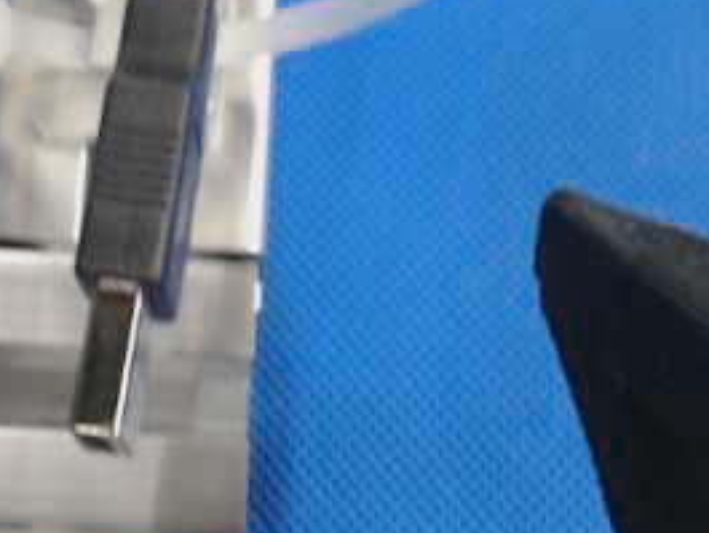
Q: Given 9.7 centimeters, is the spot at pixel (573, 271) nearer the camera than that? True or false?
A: false
